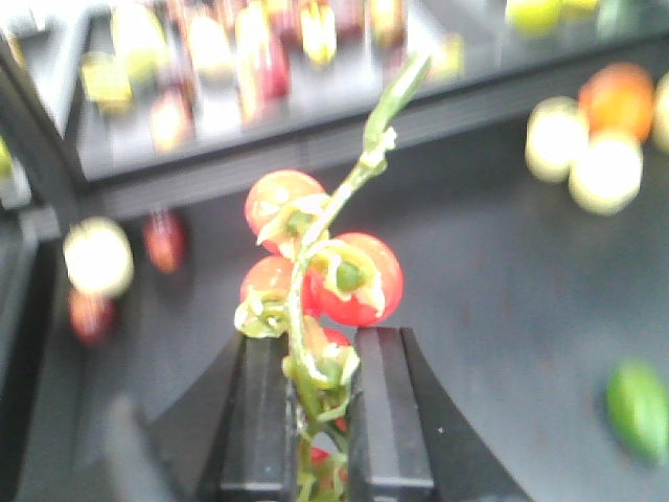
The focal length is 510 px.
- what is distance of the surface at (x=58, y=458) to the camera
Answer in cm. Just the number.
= 55.8
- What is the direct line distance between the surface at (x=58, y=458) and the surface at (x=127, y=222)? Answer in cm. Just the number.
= 32.3
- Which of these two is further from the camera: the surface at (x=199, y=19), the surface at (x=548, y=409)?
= surface at (x=199, y=19)
